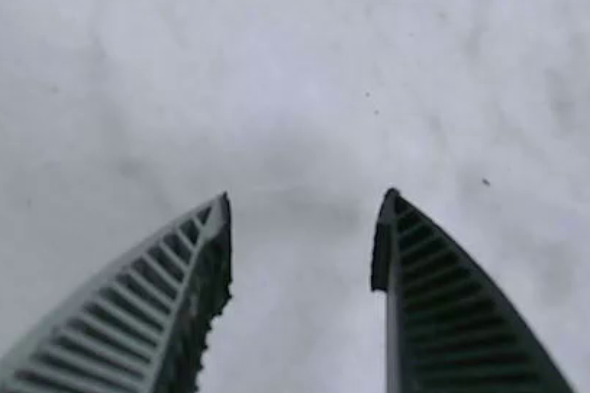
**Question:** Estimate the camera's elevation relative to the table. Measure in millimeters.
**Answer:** The camera is at 141 millimetres.

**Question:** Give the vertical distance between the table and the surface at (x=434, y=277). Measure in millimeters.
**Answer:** It's 36 millimetres up.

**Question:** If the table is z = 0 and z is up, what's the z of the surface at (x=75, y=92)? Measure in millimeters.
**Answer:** It's 0 millimetres up.

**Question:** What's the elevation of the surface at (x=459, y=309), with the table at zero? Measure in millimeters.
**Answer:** Its height is 42 millimetres.

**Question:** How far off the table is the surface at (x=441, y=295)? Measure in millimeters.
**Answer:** It's 39 millimetres up.

